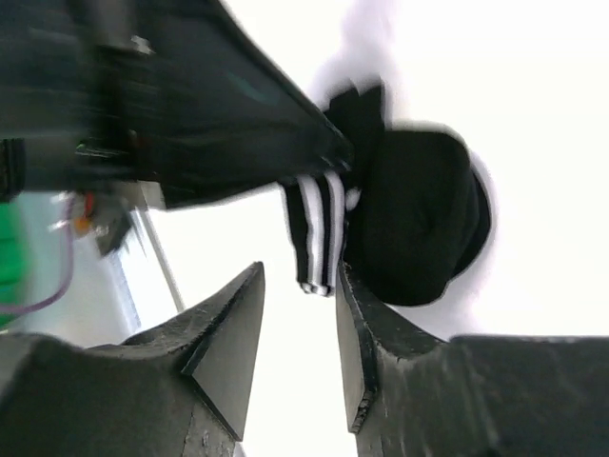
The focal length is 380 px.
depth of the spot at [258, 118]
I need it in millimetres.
Roughly 128 mm.
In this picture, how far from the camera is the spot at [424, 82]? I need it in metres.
Roughly 0.151 m.
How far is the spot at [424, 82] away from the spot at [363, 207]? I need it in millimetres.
Roughly 56 mm.
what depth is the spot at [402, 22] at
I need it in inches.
Roughly 6.1 in.
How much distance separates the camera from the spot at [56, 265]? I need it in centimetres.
Roughly 51.2 cm.
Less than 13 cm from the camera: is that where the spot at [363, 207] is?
No.
